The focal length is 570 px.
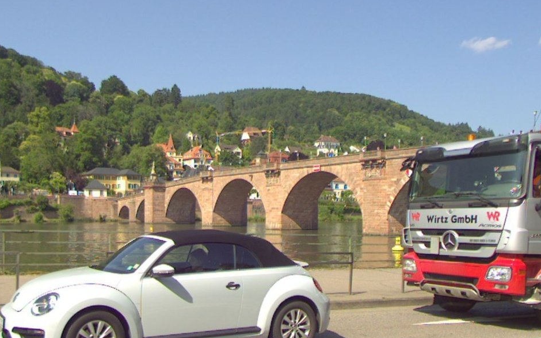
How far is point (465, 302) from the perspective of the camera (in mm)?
11754

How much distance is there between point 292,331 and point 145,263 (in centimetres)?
207

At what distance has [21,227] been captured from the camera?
515 inches

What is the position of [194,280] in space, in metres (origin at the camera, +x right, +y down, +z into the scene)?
(-0.88, 1.22, 6.36)

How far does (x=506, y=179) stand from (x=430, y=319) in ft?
8.32

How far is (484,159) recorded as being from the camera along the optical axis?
11.9 m

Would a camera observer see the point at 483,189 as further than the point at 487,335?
Yes

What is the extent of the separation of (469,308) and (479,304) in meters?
0.90

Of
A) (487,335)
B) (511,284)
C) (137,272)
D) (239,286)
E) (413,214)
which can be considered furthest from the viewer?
(413,214)

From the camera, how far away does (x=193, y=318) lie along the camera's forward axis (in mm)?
6302

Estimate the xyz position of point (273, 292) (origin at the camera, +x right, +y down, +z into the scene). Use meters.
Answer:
(0.03, 1.45, 6.89)

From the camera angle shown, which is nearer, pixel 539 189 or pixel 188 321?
pixel 188 321

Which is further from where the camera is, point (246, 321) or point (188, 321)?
point (246, 321)

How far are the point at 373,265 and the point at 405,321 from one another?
30.8 ft

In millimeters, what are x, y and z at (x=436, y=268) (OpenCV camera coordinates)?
(2885, 1699, 10263)

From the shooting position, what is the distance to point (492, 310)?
11.2 metres

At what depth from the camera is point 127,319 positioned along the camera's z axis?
590cm

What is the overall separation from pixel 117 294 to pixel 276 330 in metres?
2.11

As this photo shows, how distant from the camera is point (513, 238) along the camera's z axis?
923cm

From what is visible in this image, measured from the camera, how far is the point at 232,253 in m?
8.17

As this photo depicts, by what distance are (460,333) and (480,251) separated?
5.11 ft

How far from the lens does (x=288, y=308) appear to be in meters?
7.00

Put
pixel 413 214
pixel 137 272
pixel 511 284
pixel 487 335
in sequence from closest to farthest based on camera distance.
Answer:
pixel 137 272 → pixel 487 335 → pixel 511 284 → pixel 413 214
